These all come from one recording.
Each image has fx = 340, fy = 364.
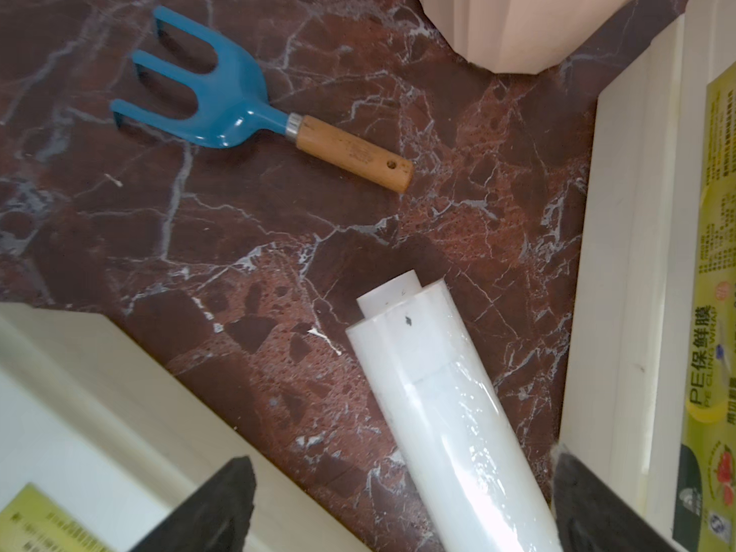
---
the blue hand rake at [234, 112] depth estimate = 22.9cm
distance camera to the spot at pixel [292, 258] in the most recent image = 24.2cm
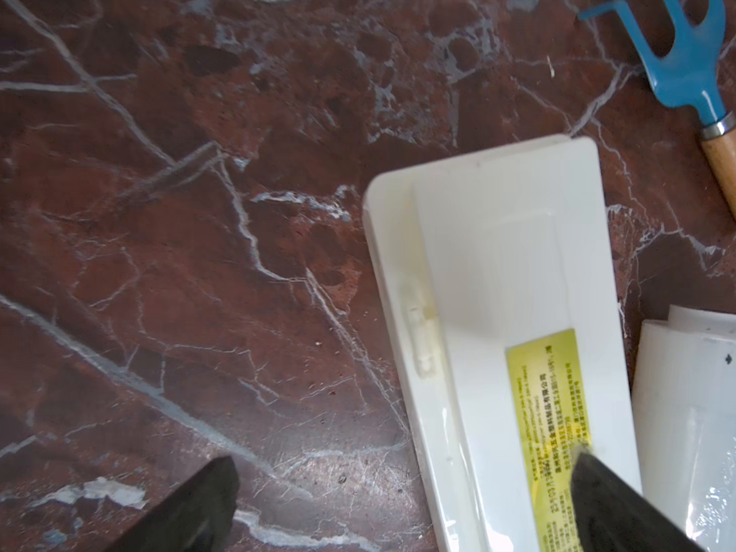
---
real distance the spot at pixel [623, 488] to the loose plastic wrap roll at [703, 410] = 17.2cm
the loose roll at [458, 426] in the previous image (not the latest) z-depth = 17.9cm
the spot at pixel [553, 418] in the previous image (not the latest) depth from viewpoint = 24.4cm
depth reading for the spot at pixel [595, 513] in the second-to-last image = 6.7cm
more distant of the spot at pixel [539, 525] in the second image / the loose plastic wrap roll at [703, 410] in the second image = the loose plastic wrap roll at [703, 410] in the second image
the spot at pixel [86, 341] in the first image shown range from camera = 18.7cm
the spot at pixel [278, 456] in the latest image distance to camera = 21.0cm
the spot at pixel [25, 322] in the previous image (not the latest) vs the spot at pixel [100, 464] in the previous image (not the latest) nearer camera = the spot at pixel [100, 464] in the previous image (not the latest)
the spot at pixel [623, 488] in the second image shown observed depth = 7.1cm
